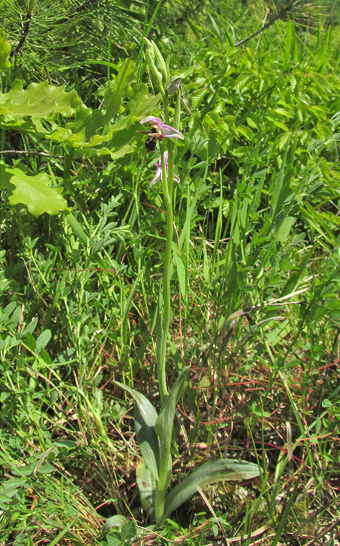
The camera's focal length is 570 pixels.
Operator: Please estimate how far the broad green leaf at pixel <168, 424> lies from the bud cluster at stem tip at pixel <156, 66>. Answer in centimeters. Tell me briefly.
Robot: Looks like 23.4 centimetres.
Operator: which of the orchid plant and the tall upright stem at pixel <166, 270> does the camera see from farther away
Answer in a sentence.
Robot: The orchid plant is further.
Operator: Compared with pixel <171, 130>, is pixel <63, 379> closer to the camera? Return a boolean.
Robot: False
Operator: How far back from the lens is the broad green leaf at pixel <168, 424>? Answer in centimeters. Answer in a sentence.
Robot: That's 38.9 centimetres.
